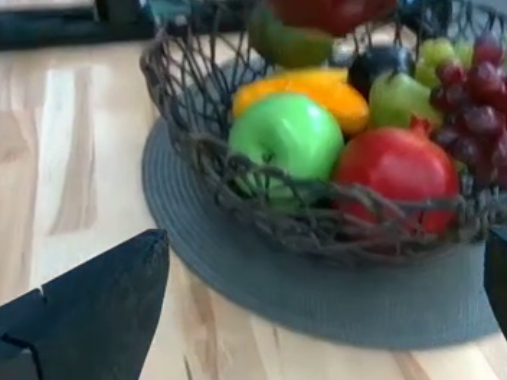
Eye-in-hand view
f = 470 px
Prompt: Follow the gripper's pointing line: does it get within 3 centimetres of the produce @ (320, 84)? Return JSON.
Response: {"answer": true}

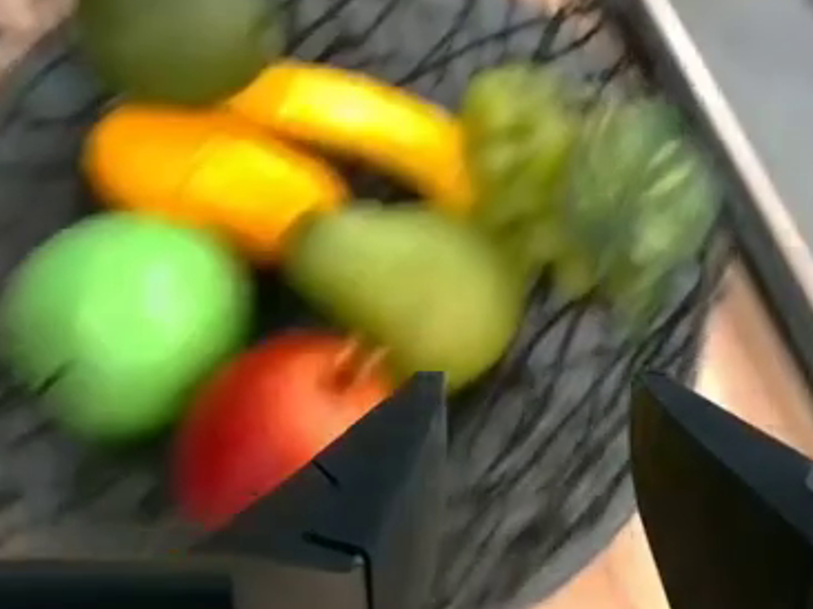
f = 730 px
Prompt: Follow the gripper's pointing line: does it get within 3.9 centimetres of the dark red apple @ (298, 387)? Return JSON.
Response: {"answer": false}

